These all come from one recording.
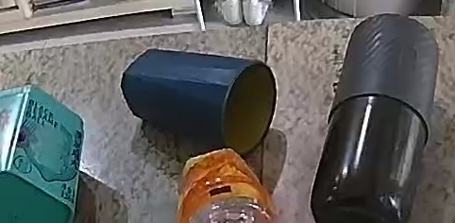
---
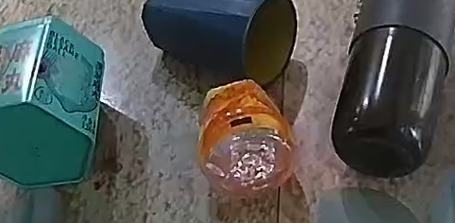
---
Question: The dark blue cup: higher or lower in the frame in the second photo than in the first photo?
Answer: higher

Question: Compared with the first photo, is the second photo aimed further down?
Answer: yes

